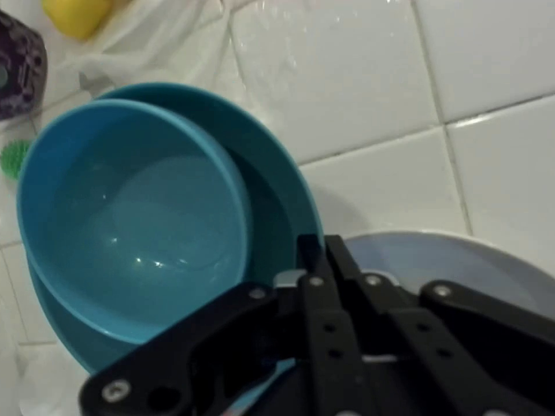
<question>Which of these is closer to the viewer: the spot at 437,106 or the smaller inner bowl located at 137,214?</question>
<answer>the smaller inner bowl located at 137,214</answer>
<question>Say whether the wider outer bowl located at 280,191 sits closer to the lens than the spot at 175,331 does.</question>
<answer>no</answer>
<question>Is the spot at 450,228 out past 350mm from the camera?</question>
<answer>no</answer>
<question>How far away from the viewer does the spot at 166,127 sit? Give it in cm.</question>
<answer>16.8cm</answer>
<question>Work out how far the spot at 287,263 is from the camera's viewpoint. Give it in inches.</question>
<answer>7.1in</answer>
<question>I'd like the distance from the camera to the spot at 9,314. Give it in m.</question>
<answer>0.452m</answer>
